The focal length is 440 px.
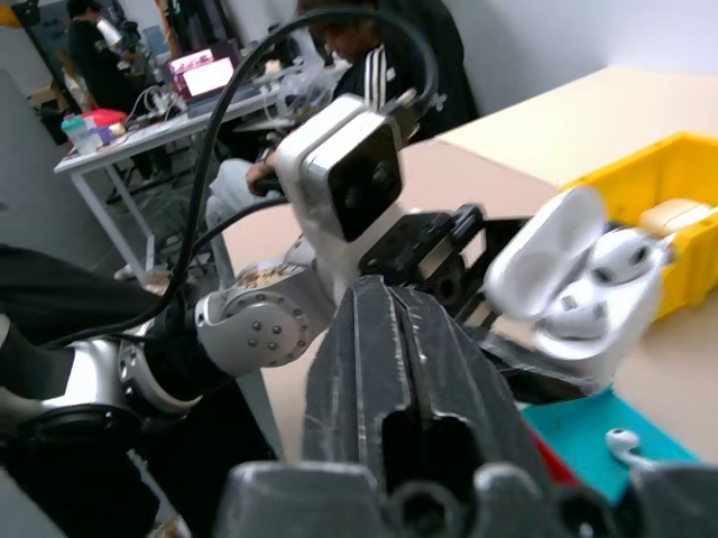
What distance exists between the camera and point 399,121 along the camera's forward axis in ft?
0.655

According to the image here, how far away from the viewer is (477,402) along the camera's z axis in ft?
0.211

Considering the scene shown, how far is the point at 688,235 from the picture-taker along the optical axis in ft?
0.943

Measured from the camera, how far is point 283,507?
0.046 metres

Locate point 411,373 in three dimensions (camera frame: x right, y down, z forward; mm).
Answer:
(8, 16, 66)

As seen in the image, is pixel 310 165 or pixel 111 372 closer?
pixel 310 165

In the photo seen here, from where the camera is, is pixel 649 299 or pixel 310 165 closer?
pixel 649 299

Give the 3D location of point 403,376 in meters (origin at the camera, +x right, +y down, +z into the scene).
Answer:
(0.007, 0.015, 0.064)

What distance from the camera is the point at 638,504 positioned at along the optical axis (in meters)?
0.046

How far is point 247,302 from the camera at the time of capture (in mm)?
263

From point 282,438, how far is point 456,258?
0.202 metres

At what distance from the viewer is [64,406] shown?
0.842ft

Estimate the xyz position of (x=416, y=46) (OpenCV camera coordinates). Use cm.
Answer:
(3.0, -10.9, 21.7)

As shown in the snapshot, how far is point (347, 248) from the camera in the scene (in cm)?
19.6

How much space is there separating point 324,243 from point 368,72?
1.001 meters

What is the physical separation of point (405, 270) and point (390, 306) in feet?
0.329

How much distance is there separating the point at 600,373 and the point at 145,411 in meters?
0.268

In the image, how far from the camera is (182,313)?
277 millimetres

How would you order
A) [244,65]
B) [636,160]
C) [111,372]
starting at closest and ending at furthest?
[244,65]
[111,372]
[636,160]

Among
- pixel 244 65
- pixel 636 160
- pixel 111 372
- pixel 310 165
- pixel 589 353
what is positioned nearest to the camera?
pixel 589 353

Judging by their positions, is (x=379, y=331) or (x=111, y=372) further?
(x=111, y=372)

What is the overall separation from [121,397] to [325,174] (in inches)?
8.43

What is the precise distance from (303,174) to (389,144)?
39 millimetres
